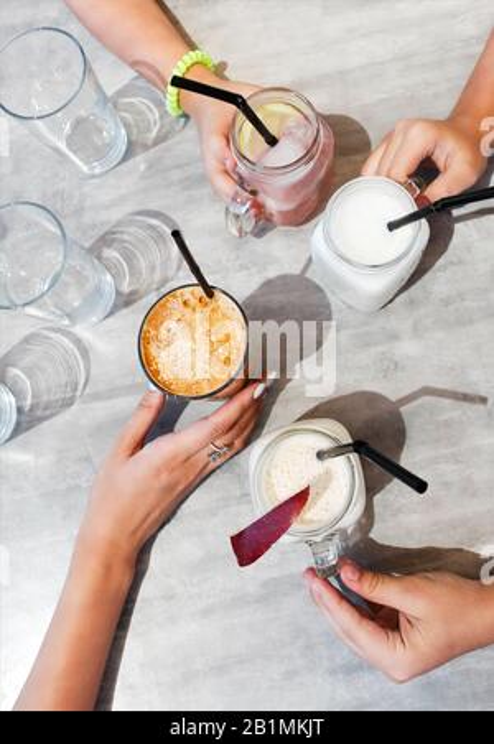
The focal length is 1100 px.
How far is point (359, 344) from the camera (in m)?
0.801
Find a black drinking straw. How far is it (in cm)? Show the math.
Position in the image: (377, 461)
Opposite edges: (321, 450), (427, 484)
Size in pixels = √((427 − 321)² + (484 − 450)²) = 111 px
Physical size ≈ 7.1 cm
Distance = focal length × physical size ÷ size in pixels = 1100 × 7.1 ÷ 111 = 70.4 cm
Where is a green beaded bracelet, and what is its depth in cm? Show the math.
Position in the image: (183, 73)
Opposite edges: (168, 112), (200, 50)
Size in pixels = √((200 − 168)² + (112 − 50)²) = 70 px
Physical size ≈ 5.2 cm
Distance = focal length × physical size ÷ size in pixels = 1100 × 5.2 ÷ 70 = 81.7 cm
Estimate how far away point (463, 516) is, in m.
0.773
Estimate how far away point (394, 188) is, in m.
0.763
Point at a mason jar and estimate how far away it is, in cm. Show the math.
Position in the image: (349, 499)
Opposite edges: (284, 427), (343, 555)
Size in pixels = √((343 − 284)² + (555 − 427)²) = 141 px
Physical size ≈ 9.6 cm
Distance = focal length × physical size ÷ size in pixels = 1100 × 9.6 ÷ 141 = 74.9 cm
